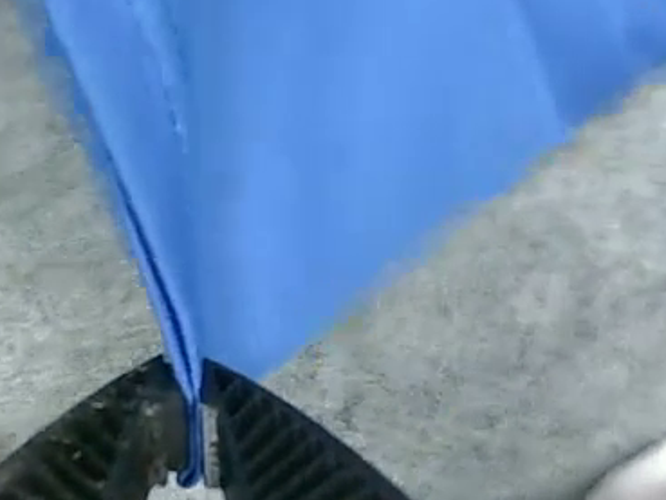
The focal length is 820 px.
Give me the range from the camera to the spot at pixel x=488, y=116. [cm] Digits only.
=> 18.3
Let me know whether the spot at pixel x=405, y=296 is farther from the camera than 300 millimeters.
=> nope
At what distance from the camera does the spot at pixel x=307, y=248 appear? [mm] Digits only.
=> 181
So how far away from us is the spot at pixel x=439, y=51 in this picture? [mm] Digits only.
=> 174
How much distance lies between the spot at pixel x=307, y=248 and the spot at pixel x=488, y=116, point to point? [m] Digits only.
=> 0.048
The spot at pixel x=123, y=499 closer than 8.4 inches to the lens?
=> yep
